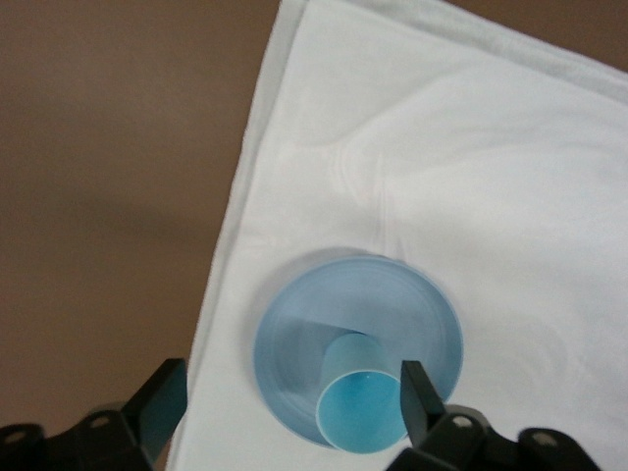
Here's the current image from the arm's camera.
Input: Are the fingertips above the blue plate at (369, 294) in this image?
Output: No.
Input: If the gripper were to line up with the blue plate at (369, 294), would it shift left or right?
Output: Easy: right.
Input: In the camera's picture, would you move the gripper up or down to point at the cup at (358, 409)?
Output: Go down.
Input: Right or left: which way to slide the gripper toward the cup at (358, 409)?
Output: For the cup at (358, 409), it's right.
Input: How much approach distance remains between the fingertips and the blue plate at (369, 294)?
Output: 19.9 cm more.
